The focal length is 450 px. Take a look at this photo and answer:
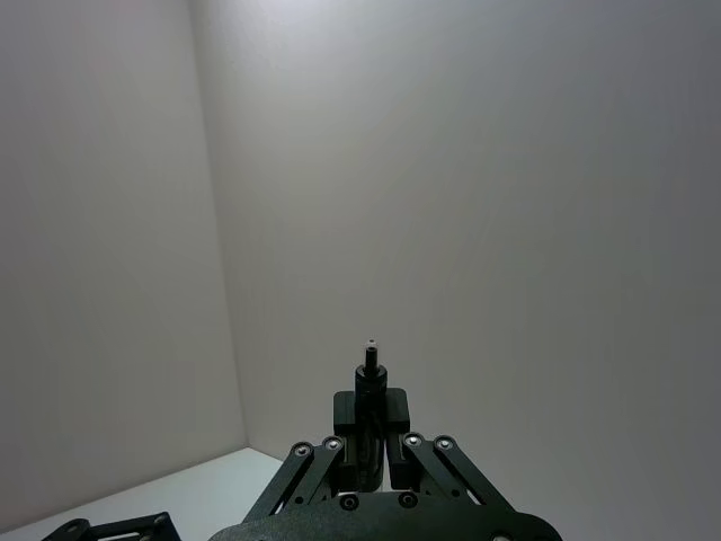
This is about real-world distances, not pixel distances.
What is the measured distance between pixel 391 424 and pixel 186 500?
0.729 meters

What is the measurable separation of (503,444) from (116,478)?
0.714 meters

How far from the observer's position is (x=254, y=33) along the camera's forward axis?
751 millimetres

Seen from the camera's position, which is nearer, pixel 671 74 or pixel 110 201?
pixel 671 74

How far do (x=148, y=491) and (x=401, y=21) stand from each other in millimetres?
862

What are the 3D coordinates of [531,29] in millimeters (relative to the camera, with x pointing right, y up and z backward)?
(157, 218, -398)

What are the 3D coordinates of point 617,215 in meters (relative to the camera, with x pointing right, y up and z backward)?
(0.212, 0.045, -0.358)

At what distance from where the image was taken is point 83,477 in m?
0.776

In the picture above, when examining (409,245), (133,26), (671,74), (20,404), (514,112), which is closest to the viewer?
(671,74)

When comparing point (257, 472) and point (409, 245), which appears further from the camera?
point (257, 472)

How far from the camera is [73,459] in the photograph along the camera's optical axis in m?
0.767

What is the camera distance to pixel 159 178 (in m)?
0.863

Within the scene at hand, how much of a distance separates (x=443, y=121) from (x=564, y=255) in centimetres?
19.6

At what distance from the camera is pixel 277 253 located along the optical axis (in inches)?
30.52

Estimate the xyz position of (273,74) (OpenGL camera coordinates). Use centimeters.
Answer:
(-13.8, 32.0, -72.1)

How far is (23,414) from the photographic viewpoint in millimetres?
723

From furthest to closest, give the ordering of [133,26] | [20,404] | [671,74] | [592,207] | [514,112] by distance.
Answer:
[133,26] > [20,404] > [514,112] > [592,207] > [671,74]

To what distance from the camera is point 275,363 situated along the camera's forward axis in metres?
0.825

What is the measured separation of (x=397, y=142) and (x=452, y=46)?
121 mm

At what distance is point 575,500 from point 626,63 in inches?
15.09

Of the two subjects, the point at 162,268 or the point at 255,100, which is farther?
the point at 162,268

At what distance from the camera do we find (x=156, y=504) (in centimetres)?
74.5

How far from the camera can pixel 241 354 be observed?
939 millimetres
